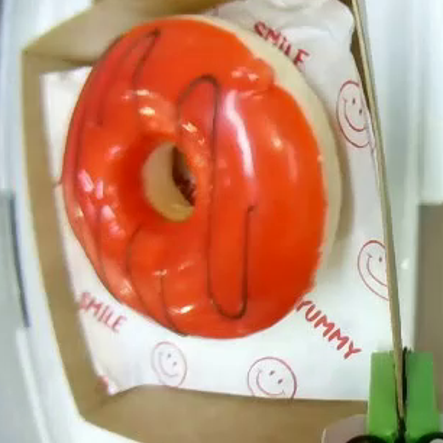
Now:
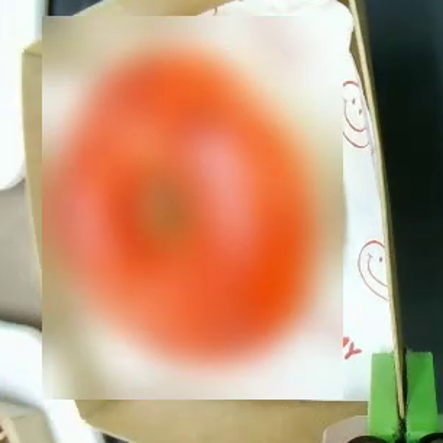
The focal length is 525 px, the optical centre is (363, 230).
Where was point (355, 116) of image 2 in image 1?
moved
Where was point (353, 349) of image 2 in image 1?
moved
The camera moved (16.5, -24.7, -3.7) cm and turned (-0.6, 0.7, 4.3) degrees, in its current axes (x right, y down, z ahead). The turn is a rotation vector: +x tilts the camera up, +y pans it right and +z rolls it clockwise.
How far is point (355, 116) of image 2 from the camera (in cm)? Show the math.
Match in image 1: it moved, so can't triangulate
Estimated depth ≈ 13.2 cm
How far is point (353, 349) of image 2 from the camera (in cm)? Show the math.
Match in image 1: it moved, so can't triangulate
Estimated depth ≈ 14.6 cm
